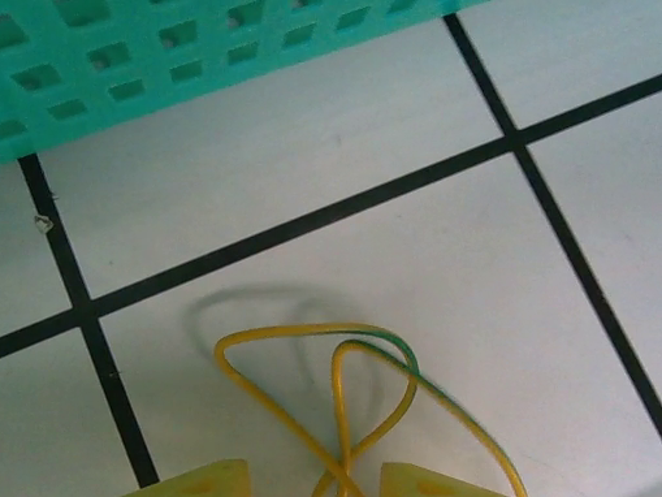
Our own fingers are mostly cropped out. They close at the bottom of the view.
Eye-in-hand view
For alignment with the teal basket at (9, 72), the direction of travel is left.
